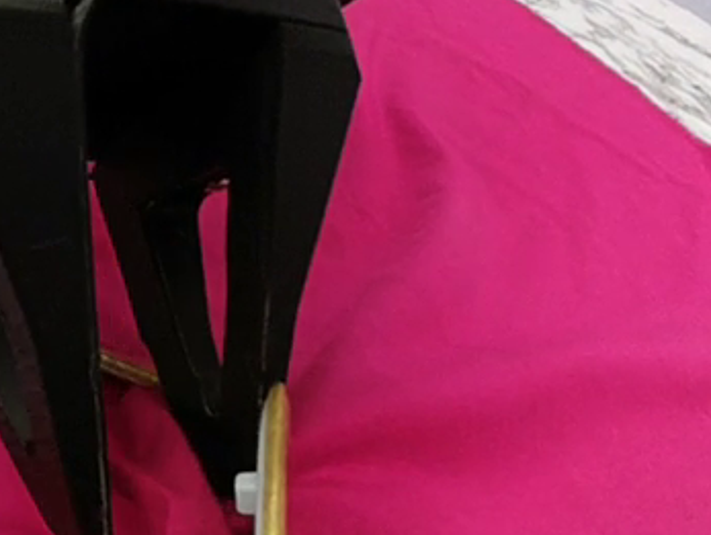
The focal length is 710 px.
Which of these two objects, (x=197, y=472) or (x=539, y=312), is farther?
(x=539, y=312)

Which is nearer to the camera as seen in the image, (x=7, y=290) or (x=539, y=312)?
(x=7, y=290)

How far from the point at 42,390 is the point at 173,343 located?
0.159ft

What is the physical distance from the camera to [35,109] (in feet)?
0.256

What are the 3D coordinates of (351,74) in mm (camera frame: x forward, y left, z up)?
(120, 0, 33)

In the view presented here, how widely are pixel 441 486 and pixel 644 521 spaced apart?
60mm

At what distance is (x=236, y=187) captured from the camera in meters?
0.119

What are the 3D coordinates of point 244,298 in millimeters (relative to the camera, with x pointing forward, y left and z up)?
(119, 19, -5)

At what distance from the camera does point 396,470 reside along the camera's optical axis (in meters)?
0.172

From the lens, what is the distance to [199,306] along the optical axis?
138 mm

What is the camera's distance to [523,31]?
0.389m

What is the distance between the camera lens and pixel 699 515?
180 millimetres

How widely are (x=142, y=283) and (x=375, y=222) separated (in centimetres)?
11.5

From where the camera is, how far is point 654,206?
286 millimetres

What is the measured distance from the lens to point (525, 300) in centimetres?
22.9

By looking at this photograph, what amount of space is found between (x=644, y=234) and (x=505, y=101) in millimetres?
95

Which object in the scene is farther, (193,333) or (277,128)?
(193,333)

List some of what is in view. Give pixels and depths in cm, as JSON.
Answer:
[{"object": "shirt", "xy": [584, 369], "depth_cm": 21.0}, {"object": "brooch", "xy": [271, 472], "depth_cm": 10.0}]
